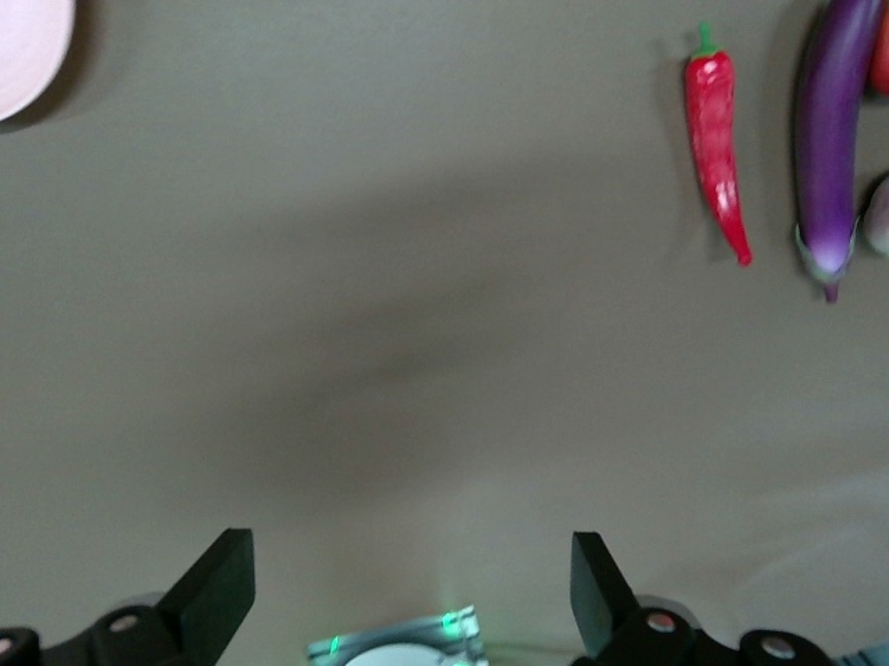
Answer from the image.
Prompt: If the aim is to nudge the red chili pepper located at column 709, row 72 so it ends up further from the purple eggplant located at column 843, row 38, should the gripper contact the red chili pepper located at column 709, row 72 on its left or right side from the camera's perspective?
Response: Right.

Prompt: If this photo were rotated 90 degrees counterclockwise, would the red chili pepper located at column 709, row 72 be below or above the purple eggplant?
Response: Below.

